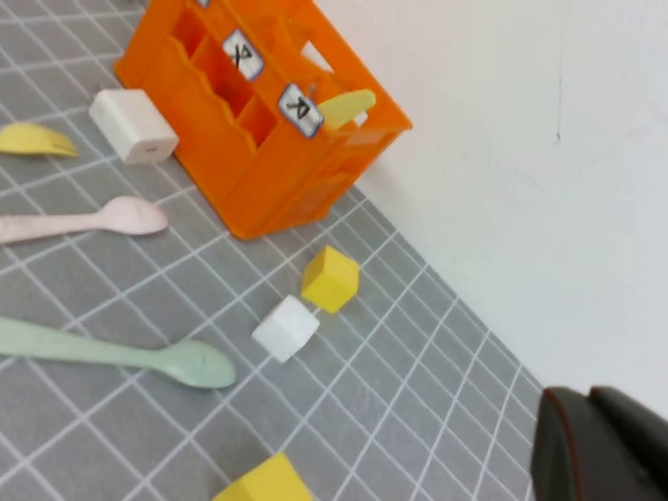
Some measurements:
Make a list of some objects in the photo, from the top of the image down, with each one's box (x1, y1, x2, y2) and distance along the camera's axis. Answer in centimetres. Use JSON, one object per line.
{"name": "orange plastic organizer", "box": [115, 0, 411, 238], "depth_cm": 49.9}
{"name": "white cube", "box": [89, 89, 178, 164], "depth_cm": 48.7}
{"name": "yellow plastic spoon", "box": [317, 90, 376, 130], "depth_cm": 44.1}
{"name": "yellow plastic spoon", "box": [0, 122, 78, 157], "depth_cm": 43.5}
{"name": "pink spoon", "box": [0, 196, 168, 244], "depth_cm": 44.5}
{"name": "yellow cube", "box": [302, 245, 359, 314], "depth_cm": 51.0}
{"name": "white cube", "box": [253, 295, 319, 363], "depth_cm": 45.5}
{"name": "green spoon", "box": [0, 317, 236, 388], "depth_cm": 39.8}

